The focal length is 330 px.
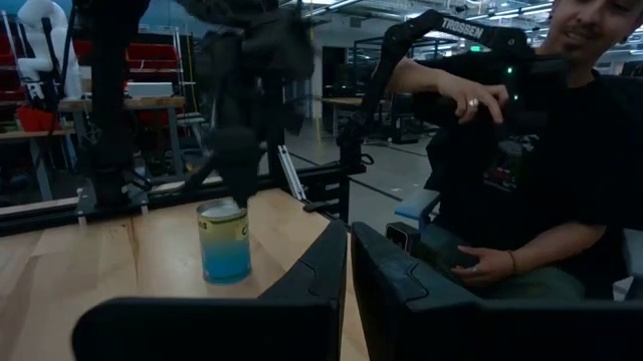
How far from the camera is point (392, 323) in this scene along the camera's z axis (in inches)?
2.65

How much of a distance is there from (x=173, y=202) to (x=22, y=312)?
13.76 inches

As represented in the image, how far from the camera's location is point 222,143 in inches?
13.25

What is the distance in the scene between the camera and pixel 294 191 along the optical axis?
2.446 ft

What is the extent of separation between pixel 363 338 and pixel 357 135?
628 mm

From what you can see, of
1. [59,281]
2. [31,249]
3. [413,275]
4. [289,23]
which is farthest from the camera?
[31,249]

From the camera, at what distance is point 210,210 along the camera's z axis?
16.44 inches

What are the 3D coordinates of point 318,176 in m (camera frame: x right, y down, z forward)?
(-0.014, -0.018, 0.864)

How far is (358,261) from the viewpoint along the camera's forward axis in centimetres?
9.3

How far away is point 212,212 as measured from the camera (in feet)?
1.350

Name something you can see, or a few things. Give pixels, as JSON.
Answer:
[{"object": "seated person", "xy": [544, 159]}]

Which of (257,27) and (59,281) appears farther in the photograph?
(59,281)

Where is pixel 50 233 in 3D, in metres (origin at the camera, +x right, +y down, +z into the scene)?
(-0.498, 0.090, 0.586)

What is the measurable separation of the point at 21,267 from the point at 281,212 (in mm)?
412

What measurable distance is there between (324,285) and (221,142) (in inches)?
11.78

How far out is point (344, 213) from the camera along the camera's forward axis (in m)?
0.918

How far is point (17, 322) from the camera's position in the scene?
1.184 feet

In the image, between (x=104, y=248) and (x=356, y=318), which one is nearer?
(x=356, y=318)
